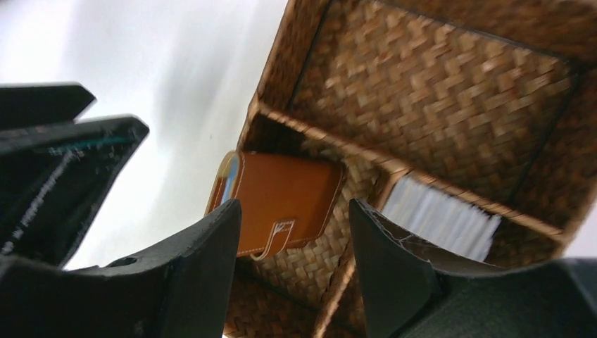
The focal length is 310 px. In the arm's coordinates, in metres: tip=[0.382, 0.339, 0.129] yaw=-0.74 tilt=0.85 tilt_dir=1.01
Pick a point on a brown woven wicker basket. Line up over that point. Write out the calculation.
Brown woven wicker basket: pixel (398, 94)
Spot straight below the gripper: (315, 186)
Error right in the picture ≈ 0.062 m
Error up in the picture ≈ 0.072 m
Picture right, in the arm's axes = (cos(yaw), sin(yaw)) = (cos(-0.74), sin(-0.74)) = (0.738, -0.674)
Picture up, in the arm's axes = (-sin(yaw), cos(yaw)) = (0.674, 0.738)
Move = error right * picture right + error up * picture up = 0.062 * (0.738, -0.674) + 0.072 * (0.674, 0.738) = (0.094, 0.011) m
Goal = tip + move = (0.382, 0.339) + (0.094, 0.011) = (0.476, 0.350) m
Distance to move = sqrt(0.094^2 + 0.011^2) = 0.095 m
Lined up before the move (within 0.02 m)? 0.095 >= 0.02, so no
